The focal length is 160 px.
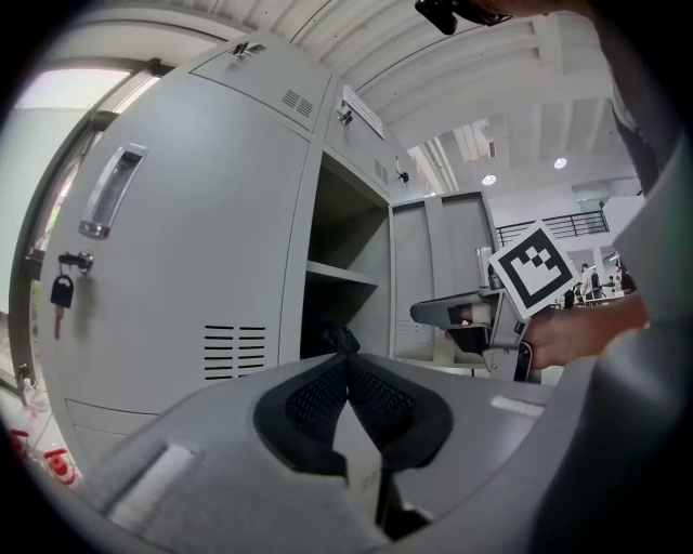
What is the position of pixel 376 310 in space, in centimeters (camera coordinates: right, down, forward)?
(8.3, 9.6, 44.3)

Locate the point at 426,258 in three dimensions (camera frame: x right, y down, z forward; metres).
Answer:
(0.195, -0.042, 0.374)

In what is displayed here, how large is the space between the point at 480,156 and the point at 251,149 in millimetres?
5984

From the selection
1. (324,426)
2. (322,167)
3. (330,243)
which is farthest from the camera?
(330,243)

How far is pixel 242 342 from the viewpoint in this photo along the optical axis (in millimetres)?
155

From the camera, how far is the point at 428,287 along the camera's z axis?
36.0 cm

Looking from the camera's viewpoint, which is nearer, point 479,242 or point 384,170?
point 479,242

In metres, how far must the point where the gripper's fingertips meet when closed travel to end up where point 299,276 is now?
0.140

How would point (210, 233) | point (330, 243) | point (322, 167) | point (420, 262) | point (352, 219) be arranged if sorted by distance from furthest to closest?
point (330, 243) → point (352, 219) → point (420, 262) → point (322, 167) → point (210, 233)

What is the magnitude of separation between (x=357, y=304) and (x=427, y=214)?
32.2cm

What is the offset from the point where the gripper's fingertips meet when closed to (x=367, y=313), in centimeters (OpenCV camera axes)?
(5.4, 5.6, 35.3)

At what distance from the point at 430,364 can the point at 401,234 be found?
331 mm

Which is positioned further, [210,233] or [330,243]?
[330,243]

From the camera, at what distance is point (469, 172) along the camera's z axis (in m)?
3.822

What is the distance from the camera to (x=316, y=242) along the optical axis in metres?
0.714

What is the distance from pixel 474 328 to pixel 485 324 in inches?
0.58

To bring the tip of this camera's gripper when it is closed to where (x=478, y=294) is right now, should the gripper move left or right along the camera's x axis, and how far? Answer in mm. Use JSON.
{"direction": "right", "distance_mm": 126}

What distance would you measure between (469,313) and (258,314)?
9.03 inches

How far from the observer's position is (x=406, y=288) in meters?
0.392

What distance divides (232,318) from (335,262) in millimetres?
472

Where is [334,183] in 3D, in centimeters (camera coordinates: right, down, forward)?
(-2.9, -22.1, 36.1)

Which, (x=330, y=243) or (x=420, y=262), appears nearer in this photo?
(x=420, y=262)

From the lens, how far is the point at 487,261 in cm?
29.8

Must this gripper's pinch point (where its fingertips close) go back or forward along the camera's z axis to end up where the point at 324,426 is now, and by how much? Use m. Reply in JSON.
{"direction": "back", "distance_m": 0.041}

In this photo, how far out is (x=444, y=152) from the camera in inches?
134.56

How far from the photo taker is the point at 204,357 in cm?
12.4

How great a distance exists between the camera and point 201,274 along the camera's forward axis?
134 mm
